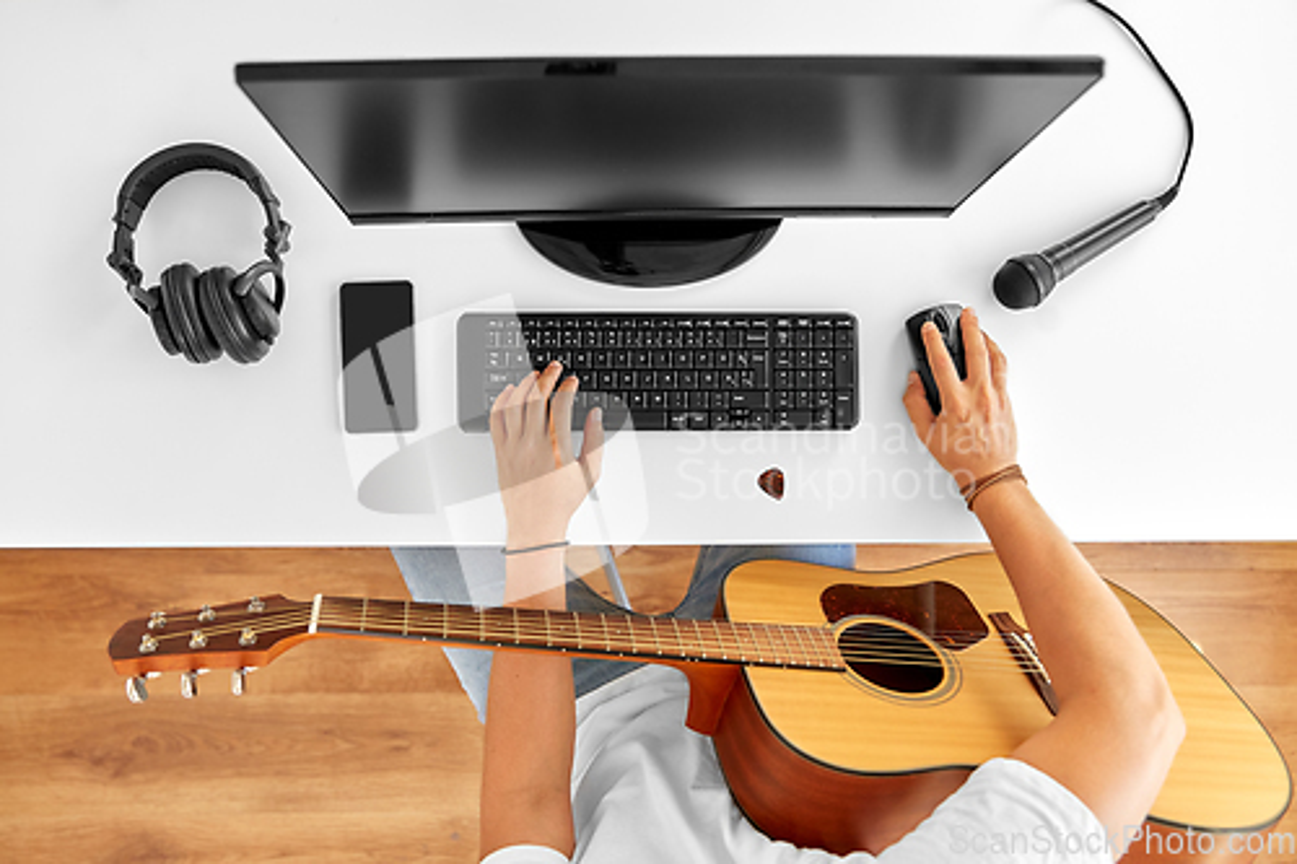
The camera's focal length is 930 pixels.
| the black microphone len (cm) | 18 |
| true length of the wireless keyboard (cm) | 37 |
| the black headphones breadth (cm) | 15 |
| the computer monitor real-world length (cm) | 59 |
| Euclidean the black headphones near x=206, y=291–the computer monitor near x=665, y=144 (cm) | 42 |
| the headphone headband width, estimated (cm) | 15 |
